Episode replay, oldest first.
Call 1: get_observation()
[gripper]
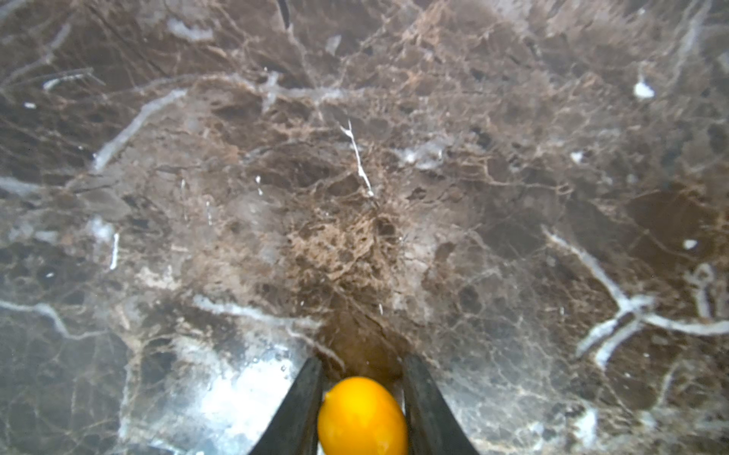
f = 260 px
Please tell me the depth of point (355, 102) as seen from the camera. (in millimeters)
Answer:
It's roughly 90 mm from the lens.
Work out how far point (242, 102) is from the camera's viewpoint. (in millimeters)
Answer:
It's 89 mm away.
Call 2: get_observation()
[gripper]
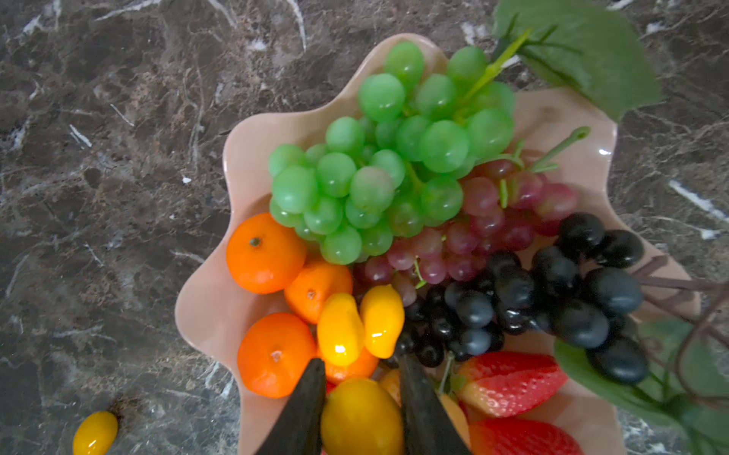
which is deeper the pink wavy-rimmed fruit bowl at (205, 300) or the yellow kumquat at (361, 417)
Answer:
The pink wavy-rimmed fruit bowl is the farther one.
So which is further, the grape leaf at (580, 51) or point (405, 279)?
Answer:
Point (405, 279) is deeper.
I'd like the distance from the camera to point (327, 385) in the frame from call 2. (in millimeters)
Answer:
I'd estimate 155 mm.
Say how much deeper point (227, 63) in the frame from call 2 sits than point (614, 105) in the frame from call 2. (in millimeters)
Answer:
113 mm more distance.
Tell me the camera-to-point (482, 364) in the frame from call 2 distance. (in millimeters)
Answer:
Depth: 144 mm.
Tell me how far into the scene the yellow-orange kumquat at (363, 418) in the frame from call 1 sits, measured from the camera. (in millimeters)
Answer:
I'd estimate 77 mm.
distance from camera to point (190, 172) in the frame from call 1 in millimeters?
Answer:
It's 91 mm away.
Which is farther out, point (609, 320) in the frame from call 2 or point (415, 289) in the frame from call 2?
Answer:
Point (415, 289) in the frame from call 2 is the farther one.
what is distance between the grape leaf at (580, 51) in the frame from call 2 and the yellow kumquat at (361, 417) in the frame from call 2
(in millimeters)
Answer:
Looks like 133 mm.
